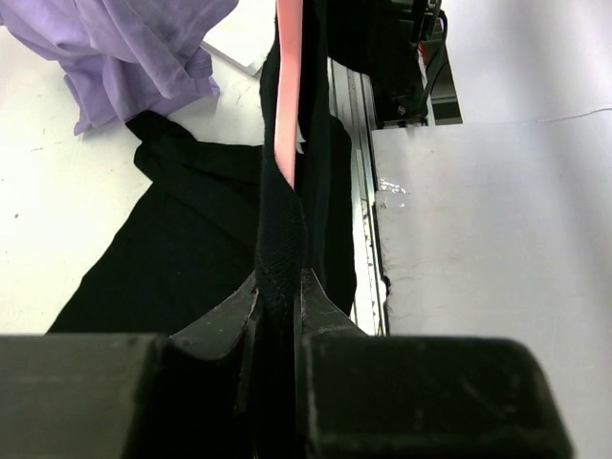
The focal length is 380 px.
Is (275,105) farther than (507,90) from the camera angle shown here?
No

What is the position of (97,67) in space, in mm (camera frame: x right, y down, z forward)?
(-293, -241, 540)

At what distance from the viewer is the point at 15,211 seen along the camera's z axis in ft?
1.83

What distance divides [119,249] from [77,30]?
0.26 m

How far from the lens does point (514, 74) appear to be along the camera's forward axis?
0.52 m

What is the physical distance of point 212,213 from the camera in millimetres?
490

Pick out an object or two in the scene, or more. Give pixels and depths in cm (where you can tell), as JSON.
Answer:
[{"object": "hanger", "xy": [289, 86]}, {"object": "t-shirt", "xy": [280, 238], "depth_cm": 11.5}]

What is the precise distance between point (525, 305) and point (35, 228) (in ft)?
2.16

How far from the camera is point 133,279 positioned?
0.49m

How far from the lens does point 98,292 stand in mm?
493

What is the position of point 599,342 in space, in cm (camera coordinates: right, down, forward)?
(32.6, 11.9, 40.3)

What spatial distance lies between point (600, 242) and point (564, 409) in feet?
0.64

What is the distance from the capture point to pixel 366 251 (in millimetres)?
467

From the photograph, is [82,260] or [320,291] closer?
[320,291]

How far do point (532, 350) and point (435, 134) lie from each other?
0.947ft

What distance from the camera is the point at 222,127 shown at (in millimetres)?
553

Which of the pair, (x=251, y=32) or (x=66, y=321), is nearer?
(x=66, y=321)

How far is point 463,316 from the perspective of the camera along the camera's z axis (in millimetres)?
428
